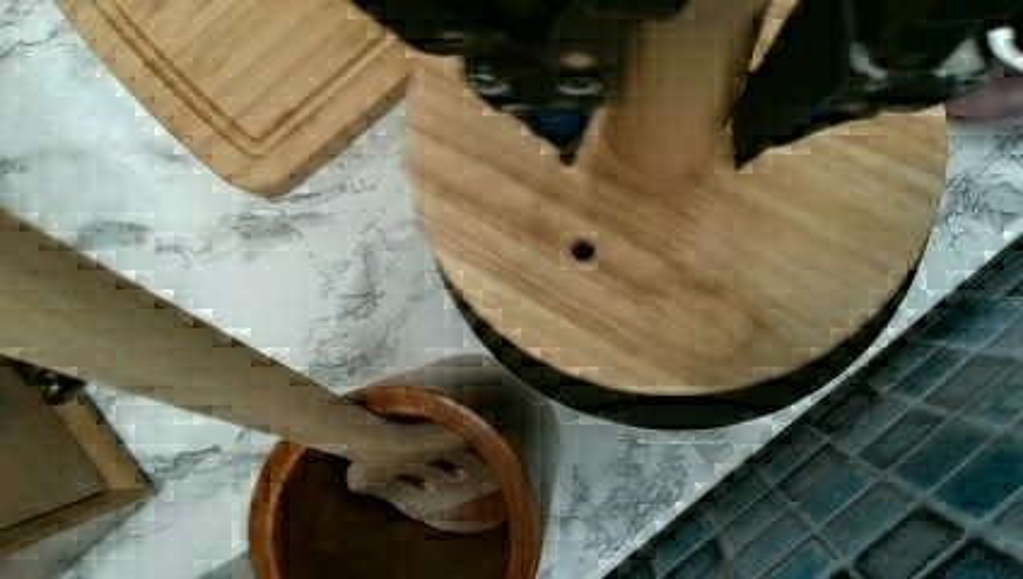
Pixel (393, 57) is 2 centimeters above the work surface.
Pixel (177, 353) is 24 centimeters above the work surface.
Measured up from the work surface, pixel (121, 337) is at 25 centimeters.
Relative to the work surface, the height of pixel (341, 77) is 2 centimeters.
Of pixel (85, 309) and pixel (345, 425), pixel (85, 309) is higher.
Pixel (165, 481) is 0 centimeters above the work surface.
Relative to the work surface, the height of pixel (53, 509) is 6 centimeters.
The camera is 37 centimeters above the work surface.
